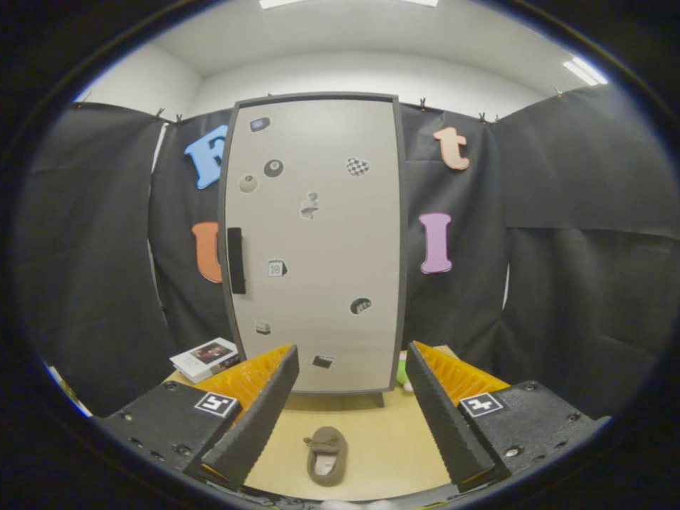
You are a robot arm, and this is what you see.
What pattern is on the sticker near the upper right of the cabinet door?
A black-and-white checkered pattern
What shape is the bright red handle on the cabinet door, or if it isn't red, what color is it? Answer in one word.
Black
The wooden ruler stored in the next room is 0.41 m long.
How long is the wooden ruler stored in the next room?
The wooden ruler is 0.41 m long.
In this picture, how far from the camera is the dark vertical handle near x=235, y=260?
43.4cm
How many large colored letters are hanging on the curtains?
Four letters
